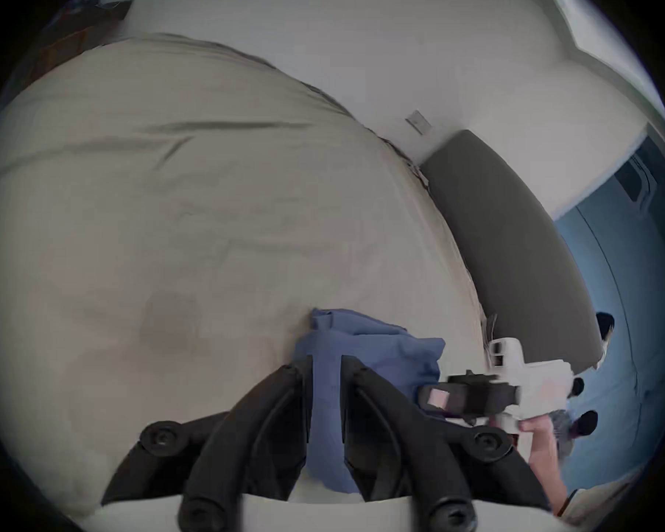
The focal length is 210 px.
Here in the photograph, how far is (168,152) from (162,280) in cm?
18.4

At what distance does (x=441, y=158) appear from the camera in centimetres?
116.9

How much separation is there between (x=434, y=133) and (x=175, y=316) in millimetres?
1587

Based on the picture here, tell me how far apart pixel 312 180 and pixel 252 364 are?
326 mm

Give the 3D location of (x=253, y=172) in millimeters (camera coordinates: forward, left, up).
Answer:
(281, 119, 141)

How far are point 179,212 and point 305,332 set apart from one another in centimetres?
19.1

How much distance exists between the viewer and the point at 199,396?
12.3cm

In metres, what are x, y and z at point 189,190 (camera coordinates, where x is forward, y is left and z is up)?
(0.198, 0.168, 0.089)

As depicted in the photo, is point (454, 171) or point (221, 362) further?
point (454, 171)

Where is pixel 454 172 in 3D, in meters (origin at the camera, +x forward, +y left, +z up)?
(1.067, -0.751, 0.578)

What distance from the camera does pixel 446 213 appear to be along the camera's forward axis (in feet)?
3.48

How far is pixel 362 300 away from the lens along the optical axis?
30.4 centimetres

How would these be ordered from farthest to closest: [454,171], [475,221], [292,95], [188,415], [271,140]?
[454,171]
[475,221]
[292,95]
[271,140]
[188,415]

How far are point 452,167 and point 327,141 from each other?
0.99 metres

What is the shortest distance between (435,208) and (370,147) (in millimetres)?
524

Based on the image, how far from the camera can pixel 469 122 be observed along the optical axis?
1011mm

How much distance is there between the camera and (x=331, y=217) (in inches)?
13.84

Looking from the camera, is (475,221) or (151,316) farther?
(475,221)

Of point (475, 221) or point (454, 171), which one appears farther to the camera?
point (454, 171)

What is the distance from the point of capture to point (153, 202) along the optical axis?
0.16 m

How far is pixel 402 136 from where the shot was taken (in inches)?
45.75

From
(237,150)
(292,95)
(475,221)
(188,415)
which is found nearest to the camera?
(188,415)

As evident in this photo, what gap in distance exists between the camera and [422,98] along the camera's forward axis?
3.015 feet
